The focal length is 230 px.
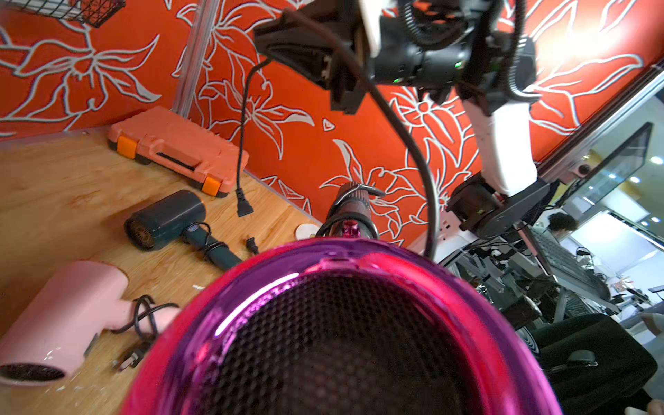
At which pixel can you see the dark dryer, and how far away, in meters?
[168,218], 0.420 meters

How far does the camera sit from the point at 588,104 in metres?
0.59

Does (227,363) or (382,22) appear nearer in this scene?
(227,363)

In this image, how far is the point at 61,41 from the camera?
430mm

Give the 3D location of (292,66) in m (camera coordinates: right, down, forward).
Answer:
(-0.044, -0.127, 0.235)

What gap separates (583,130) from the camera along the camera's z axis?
60.3 centimetres

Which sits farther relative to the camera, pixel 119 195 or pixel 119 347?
pixel 119 195

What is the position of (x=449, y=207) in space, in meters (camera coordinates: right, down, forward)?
(0.237, 0.013, 0.486)

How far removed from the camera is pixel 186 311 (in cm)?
6.1

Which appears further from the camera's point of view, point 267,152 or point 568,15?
point 267,152

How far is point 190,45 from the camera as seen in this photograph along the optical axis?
2.235 feet

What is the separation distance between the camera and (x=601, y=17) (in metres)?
0.52

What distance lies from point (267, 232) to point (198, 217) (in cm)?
18.5

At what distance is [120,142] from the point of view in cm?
51.2

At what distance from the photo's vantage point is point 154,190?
0.52m

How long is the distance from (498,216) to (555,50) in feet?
1.51

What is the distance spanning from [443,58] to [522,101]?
111 mm

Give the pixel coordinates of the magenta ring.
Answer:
(323, 258)

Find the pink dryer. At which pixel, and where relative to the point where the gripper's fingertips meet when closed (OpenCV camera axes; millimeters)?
[65, 316], offset (-305, 72, 166)

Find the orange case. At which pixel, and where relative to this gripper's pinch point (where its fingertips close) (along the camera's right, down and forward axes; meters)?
(172, 146), offset (-0.399, -0.174, 0.470)

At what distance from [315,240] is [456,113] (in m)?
0.71

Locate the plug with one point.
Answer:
(244, 208)
